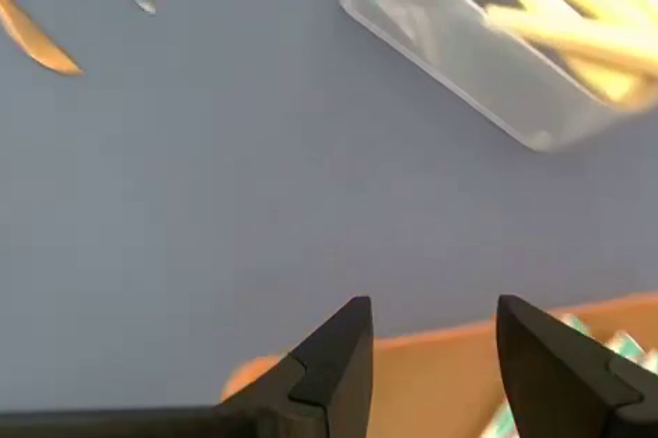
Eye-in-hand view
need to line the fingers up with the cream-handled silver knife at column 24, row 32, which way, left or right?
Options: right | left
left
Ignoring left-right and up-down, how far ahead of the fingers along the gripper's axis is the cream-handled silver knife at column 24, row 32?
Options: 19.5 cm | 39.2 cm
19.5 cm
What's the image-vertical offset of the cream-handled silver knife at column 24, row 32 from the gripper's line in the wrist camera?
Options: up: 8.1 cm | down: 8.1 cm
up: 8.1 cm
